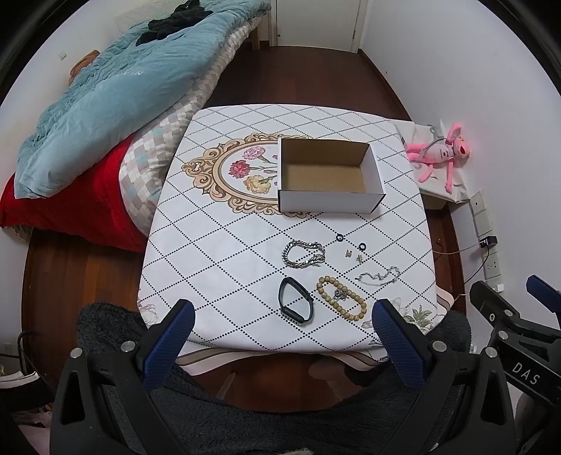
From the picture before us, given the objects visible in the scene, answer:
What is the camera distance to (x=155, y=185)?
1.417 ft

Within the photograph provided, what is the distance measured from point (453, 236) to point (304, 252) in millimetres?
857

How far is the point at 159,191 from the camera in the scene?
17.28 inches

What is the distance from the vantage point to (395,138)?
0.461 m

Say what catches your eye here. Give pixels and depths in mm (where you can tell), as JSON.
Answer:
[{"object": "silver chain bracelet", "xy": [303, 255]}, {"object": "blue quilt", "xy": [105, 98]}, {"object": "wooden bead bracelet", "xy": [342, 297]}, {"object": "black band", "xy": [296, 305]}, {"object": "thin silver chain", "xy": [378, 276]}, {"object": "empty white cardboard box", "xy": [330, 174], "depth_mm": 409}]

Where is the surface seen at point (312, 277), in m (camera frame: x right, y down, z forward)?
(0.050, 0.064, 0.340)

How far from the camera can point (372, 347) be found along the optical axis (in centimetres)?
29.9

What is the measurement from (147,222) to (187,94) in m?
0.426

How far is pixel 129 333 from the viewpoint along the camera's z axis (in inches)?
10.95

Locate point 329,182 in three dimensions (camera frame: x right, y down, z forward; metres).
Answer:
(0.093, -0.107, 0.401)

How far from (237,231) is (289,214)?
97 mm

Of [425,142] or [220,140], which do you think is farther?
[425,142]

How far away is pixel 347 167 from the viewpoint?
41.6 cm

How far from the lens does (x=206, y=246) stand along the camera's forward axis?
356 millimetres

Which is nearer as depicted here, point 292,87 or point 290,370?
point 290,370

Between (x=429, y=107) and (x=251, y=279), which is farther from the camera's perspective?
(x=429, y=107)

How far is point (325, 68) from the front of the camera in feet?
4.517

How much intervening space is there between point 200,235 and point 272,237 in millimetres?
131
